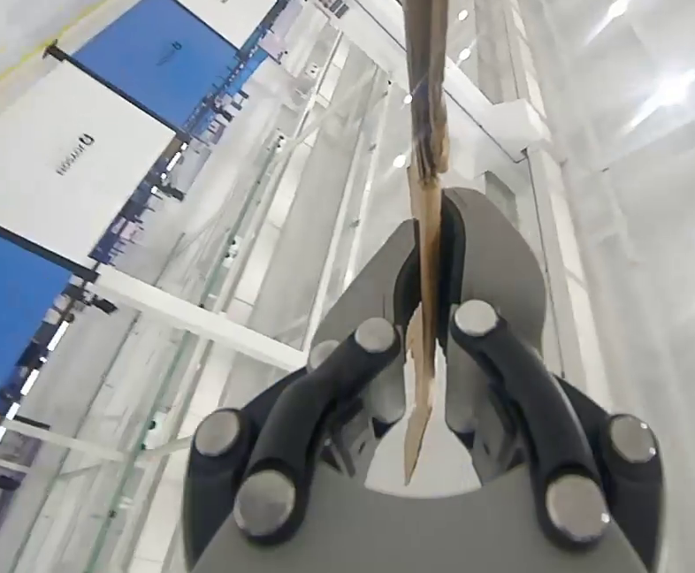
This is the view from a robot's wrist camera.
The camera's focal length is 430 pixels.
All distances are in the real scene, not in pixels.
[INFO] Euclidean the point at (x=70, y=559)–the point at (x=144, y=569): 0.74 m
[INFO] depth of the point at (x=627, y=330): 3.62 m
[INFO] the point at (x=252, y=55) to the point at (x=72, y=14) straight line: 1.85 m
